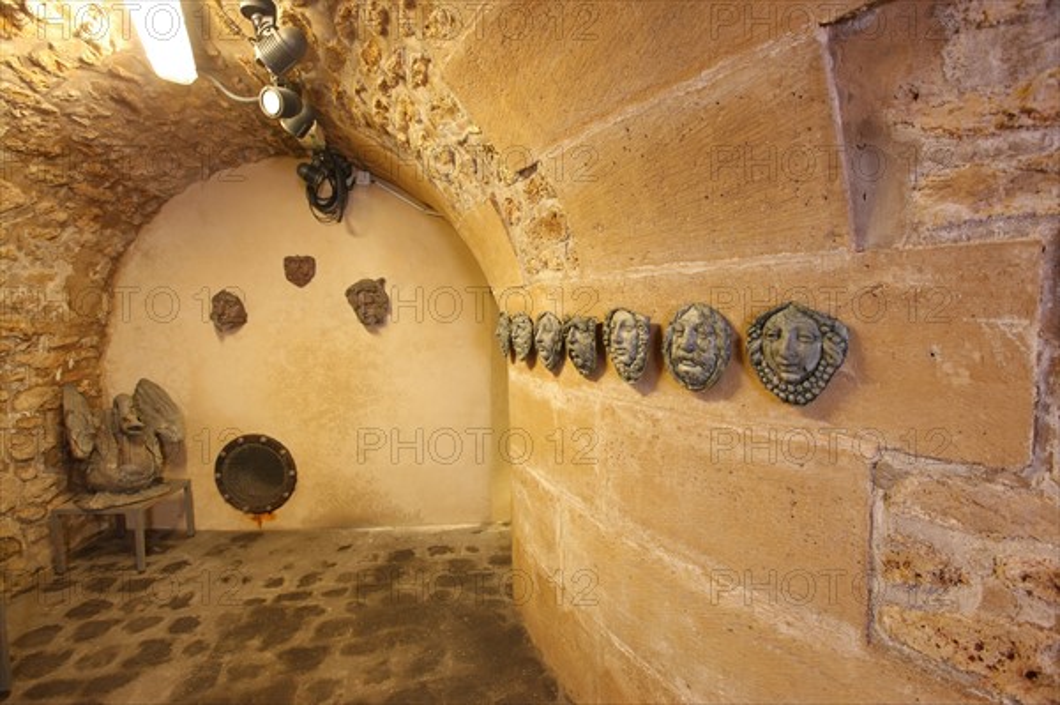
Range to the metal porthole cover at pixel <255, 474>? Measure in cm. The camera is 341.2 cm from the metal porthole cover at pixel <255, 474>.
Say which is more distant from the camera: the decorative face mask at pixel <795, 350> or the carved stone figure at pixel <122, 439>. The carved stone figure.
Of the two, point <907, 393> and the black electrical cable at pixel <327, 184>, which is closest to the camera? Point <907, 393> is nearer the lens.
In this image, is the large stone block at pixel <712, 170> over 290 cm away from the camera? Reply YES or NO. NO
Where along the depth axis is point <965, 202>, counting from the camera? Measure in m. Roughly 1.173 m from the viewpoint.
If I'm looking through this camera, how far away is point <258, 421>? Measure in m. 3.395 m from the camera.
